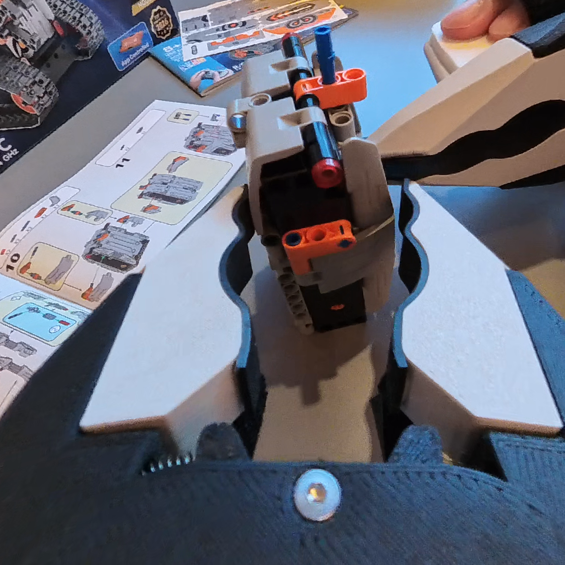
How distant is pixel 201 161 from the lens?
0.935 feet

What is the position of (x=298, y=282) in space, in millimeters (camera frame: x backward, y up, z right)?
(-145, 2, 7)

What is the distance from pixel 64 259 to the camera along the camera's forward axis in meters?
0.254

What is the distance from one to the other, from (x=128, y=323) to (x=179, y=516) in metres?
0.041

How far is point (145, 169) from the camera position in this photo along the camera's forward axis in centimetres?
29.4

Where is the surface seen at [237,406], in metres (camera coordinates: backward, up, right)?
(-0.080, -0.022, -0.008)

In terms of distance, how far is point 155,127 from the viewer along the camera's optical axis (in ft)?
1.050

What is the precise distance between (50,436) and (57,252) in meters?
0.217

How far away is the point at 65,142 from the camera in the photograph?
0.342m

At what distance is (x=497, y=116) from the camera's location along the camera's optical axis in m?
0.120

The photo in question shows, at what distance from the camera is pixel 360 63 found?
30.9cm

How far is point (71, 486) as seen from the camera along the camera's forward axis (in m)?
0.064

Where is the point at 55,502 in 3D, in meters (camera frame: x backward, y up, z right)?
(-0.063, -0.028, -0.030)

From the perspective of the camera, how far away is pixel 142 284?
0.311 ft
